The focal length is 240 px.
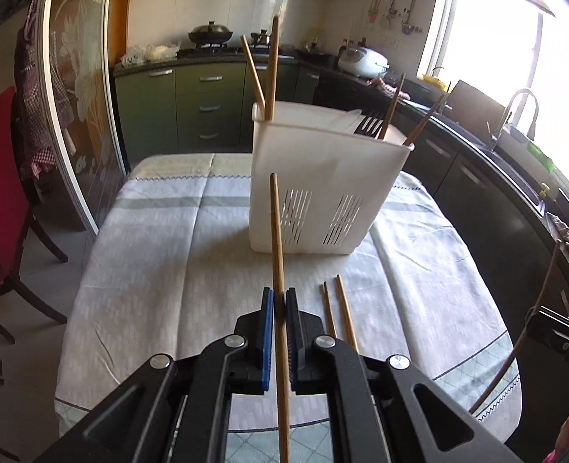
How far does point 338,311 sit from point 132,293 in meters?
0.222

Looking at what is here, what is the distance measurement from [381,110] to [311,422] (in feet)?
3.786

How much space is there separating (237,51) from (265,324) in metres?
1.840

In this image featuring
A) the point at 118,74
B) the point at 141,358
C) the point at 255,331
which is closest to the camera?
the point at 255,331

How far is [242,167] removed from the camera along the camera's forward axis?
1.298ft

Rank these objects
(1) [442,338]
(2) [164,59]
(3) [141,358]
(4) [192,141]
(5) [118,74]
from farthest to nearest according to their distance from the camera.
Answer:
(4) [192,141] > (2) [164,59] > (5) [118,74] > (1) [442,338] > (3) [141,358]

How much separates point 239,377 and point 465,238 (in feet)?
3.108

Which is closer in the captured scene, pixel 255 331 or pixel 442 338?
pixel 255 331

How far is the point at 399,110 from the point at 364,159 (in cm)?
92.8

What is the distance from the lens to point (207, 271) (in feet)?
0.813

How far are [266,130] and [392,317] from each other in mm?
233

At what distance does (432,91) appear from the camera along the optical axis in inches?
42.61

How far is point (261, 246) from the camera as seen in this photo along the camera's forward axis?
10.57 inches

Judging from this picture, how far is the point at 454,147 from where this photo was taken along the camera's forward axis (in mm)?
672

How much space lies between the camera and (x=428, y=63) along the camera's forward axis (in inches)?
42.38

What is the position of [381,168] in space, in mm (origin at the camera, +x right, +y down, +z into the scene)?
(86, -56, 194)

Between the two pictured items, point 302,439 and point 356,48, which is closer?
point 302,439

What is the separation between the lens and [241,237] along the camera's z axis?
0.944 ft

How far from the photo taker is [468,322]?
241 mm

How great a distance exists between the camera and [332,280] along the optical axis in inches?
10.43

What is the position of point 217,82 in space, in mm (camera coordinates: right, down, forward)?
(-435, -986, 1298)

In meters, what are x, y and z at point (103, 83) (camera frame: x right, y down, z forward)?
(-1.002, -0.841, 0.840)

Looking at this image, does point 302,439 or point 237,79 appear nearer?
point 302,439
